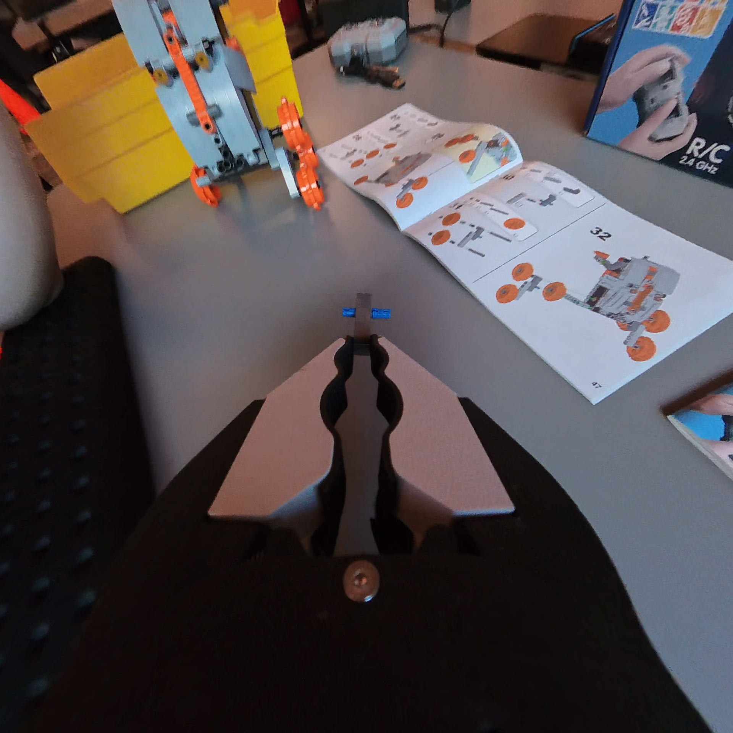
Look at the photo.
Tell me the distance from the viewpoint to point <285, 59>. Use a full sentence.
Point <285, 59> sits 350mm from the camera.
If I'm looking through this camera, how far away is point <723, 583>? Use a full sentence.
Seen from the camera, point <723, 583> lies at a depth of 118mm.
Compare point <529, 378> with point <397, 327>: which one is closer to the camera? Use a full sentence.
Of point <529, 378> and point <397, 327>, the shallower in depth is point <529, 378>.
